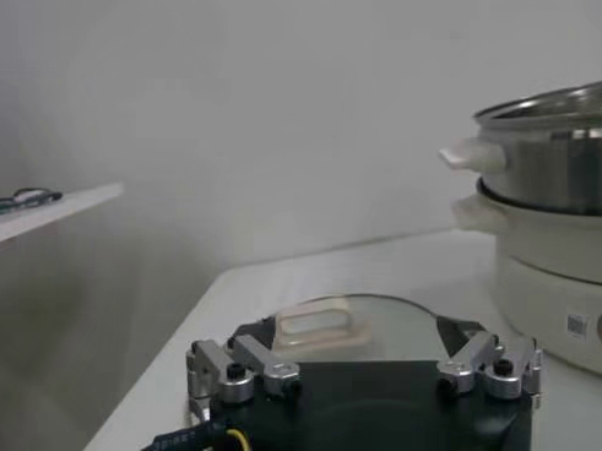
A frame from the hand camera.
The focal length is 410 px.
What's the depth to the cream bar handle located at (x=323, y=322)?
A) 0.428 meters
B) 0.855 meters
A
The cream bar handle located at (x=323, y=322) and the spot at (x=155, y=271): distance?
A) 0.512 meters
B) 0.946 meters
A
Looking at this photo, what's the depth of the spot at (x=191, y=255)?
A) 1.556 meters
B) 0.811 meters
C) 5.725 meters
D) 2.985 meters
B
